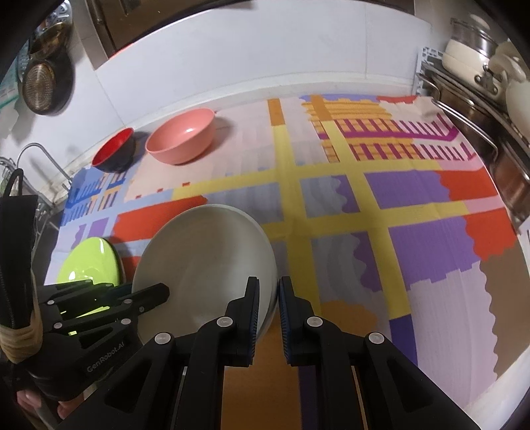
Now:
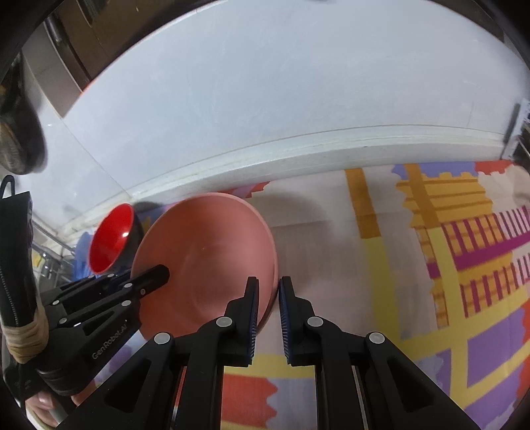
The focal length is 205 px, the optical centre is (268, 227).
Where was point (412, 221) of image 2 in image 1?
[310, 118]
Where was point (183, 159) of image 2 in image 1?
[169, 99]
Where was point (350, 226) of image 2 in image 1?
[266, 122]
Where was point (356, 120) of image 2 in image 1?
[274, 71]
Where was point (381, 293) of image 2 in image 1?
[281, 146]
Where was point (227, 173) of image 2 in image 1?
[195, 106]
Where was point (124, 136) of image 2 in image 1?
[135, 83]
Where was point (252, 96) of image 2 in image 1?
[213, 60]
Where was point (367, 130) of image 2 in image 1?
[281, 76]
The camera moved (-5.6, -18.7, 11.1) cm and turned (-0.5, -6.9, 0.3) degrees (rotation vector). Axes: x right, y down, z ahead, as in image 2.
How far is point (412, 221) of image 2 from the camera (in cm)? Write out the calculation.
Match in image 1: (310, 118)
Lens distortion: too large to triangulate
Depth by eye ≈ 19.2 cm
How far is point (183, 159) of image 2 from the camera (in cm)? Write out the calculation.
Match in image 1: (169, 99)
Lens distortion: too large to triangulate
Depth by eye ≈ 25.1 cm
